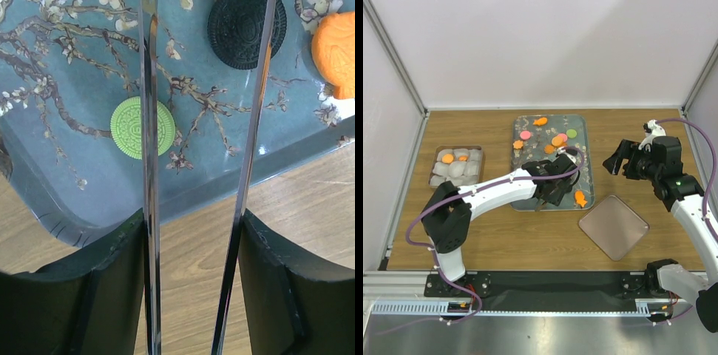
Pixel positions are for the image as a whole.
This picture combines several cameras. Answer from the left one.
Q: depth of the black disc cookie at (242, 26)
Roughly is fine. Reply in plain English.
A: The depth of the black disc cookie at (242, 26) is 171 mm.
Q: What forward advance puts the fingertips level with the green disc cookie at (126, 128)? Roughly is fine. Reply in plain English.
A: Along the tool axis, the green disc cookie at (126, 128) sits beyond the tool tip by 76 mm.
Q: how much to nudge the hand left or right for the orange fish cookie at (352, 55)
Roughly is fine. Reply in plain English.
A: Measured left/right from the fingertips, the orange fish cookie at (352, 55) sits 92 mm right.
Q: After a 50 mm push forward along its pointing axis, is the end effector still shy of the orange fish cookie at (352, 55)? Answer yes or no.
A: yes
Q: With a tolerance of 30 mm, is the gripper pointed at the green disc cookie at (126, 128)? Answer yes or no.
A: no
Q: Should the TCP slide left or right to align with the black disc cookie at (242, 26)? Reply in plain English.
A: Compared with the jaws, the black disc cookie at (242, 26) is off to the right.
